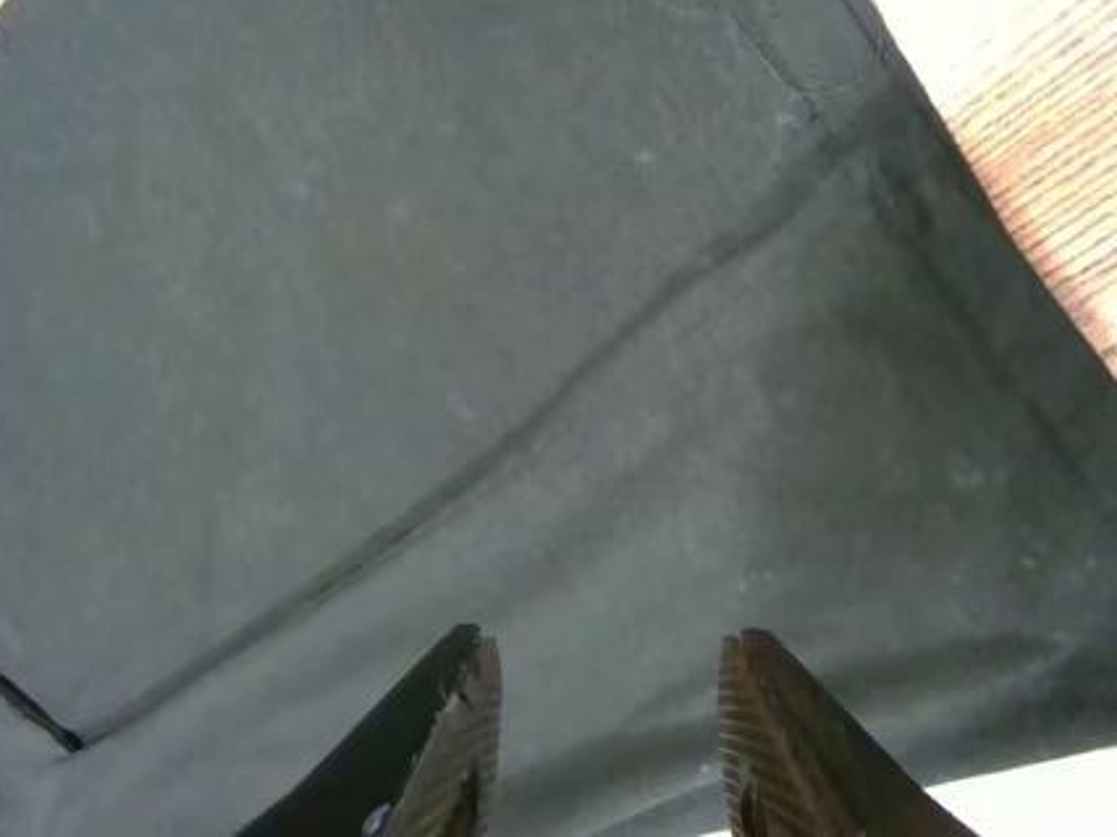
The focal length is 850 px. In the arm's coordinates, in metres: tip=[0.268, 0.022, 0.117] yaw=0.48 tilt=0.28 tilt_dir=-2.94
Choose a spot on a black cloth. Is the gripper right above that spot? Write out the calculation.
Black cloth: at (423, 284)
Where the gripper would land: (746, 332)
Offset right in the image ≈ -0.088 m
Offset up in the image ≈ 0.004 m
Image right, in the arm's axes = (cos(yaw), sin(yaw)) = (cos(0.48), sin(0.48)) = (0.887, 0.462)
Image up, in the arm's axes = (-sin(yaw), cos(yaw)) = (-0.462, 0.887)
Move = offset right × image right + offset up × image up = -0.088 × (0.887, 0.462) + 0.004 × (-0.462, 0.887) = (-0.080, -0.037) m
New position = tip + move = (0.268, 0.022) + (-0.080, -0.037) = (0.188, -0.015) m
Distance to move = √((-0.080)² + (-0.037)²) = 0.088 m
Lined up (within 0.02 m)? 0.088 ≥ 0.02, so no
